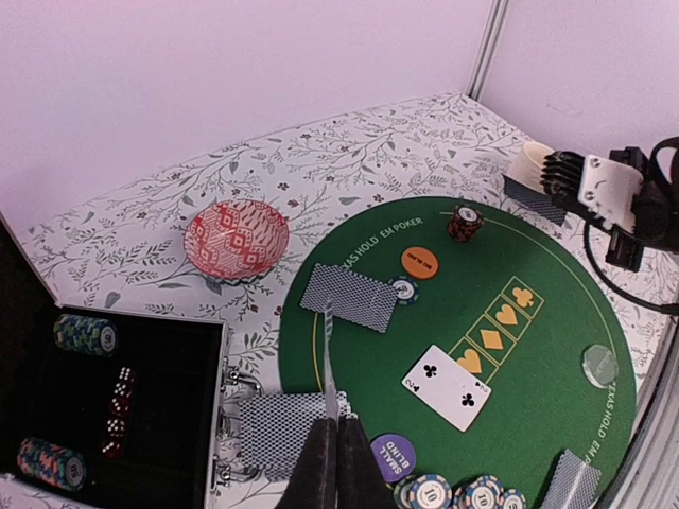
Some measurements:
**Question:** How far does the surface at (111,18) lie from the point of view of this shot?
**Answer:** approx. 32.4 cm

**Question:** How much distance separates the camera from the surface at (448,152)?
**Answer:** approx. 64.3 cm

**Question:** Can you see whether the surface at (572,37) or the surface at (179,464) is farther from the camera?
**Answer:** the surface at (572,37)

**Question:** Determine the distance from the surface at (381,88) to the surface at (179,464).
**Answer:** approx. 72.3 cm

**Question:** Compute the depth of the surface at (572,72) in camera coordinates.
**Answer:** approx. 63.6 cm

**Question:** I want to know how far the surface at (381,88) is from the camera.
**Answer:** approx. 70.0 cm

